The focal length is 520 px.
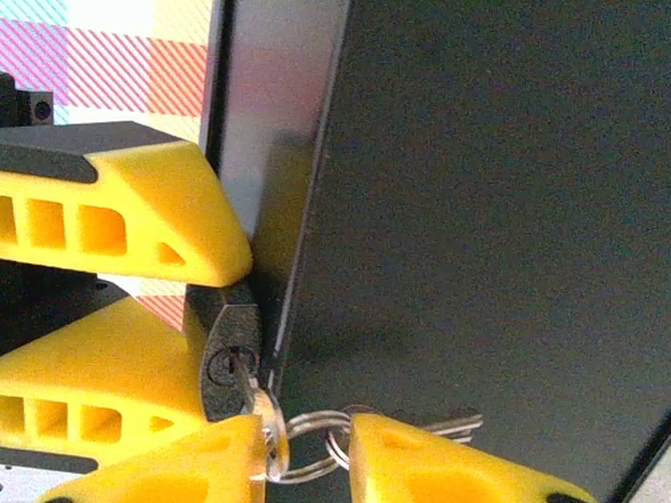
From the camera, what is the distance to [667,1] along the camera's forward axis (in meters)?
0.104

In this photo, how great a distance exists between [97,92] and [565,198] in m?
0.597

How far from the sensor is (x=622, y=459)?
0.211m

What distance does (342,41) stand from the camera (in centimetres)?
7.9

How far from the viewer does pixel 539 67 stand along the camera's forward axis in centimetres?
9.8

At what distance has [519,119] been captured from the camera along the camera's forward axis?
0.102 meters

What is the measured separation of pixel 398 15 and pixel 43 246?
0.272 ft

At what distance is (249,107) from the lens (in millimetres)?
113

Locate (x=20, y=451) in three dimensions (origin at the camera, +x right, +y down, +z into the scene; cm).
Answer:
(-7.7, 4.9, 12.2)

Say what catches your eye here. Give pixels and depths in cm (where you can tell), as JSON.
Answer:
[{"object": "padlock", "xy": [224, 342], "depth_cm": 10.8}, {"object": "key ring", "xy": [324, 455]}]

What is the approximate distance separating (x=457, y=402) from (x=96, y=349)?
9.8cm

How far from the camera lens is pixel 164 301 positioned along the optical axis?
2.424 ft

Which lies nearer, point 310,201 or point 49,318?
point 310,201

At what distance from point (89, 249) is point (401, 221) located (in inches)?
2.53

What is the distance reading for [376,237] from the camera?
10.1cm

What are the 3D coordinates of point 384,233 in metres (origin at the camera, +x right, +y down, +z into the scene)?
(0.009, -0.004, 0.102)

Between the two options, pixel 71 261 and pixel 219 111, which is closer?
pixel 71 261

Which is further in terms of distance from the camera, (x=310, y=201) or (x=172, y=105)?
(x=172, y=105)
